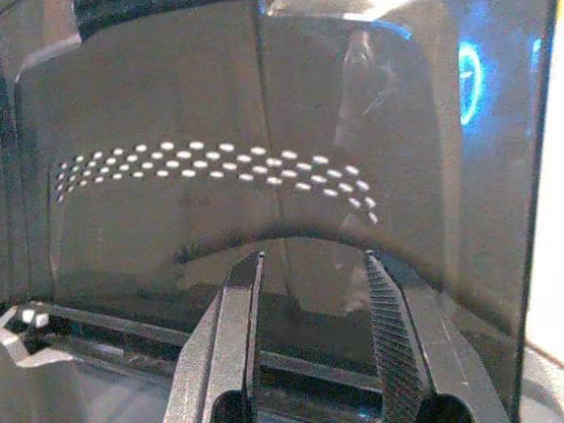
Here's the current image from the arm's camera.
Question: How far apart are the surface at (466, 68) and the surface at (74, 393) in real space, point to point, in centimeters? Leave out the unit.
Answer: 37.0

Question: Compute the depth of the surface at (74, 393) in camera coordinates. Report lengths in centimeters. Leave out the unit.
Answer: 33.5

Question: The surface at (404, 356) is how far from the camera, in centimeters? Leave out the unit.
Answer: 7.8

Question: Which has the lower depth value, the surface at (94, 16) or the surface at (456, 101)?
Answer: surface at (456, 101)

